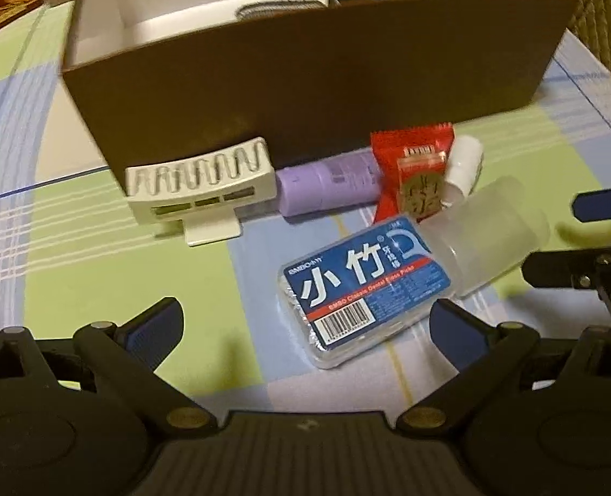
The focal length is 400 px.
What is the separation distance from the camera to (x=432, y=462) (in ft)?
0.17

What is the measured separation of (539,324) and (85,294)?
0.28 m

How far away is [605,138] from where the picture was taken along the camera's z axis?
11.41 inches

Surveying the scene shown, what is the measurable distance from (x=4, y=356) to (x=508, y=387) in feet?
0.37

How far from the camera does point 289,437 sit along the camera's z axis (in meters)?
0.06

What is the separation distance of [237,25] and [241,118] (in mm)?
61

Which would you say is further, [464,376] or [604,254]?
[604,254]

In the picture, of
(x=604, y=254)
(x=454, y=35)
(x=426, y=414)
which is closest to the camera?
(x=426, y=414)

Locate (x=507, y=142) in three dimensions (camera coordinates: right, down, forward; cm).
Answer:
(16.2, -8.1, 28.5)

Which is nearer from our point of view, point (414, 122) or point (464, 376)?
point (464, 376)

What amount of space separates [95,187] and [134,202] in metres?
0.08

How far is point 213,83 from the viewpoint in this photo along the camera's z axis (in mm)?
185

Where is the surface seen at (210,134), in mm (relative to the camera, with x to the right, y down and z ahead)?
(-54, -63, 215)

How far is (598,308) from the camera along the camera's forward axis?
0.712 ft

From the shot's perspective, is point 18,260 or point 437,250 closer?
point 437,250

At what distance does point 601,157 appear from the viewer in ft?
0.92

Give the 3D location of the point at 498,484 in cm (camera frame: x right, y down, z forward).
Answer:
(2.7, 3.4, 4.5)

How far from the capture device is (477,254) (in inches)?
8.25

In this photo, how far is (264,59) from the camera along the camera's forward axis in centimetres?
18.1

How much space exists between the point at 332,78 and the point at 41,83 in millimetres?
306

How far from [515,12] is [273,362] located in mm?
257

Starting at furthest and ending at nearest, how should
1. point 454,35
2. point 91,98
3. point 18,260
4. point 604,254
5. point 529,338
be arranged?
point 18,260 > point 454,35 > point 91,98 > point 604,254 > point 529,338

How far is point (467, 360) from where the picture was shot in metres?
0.11
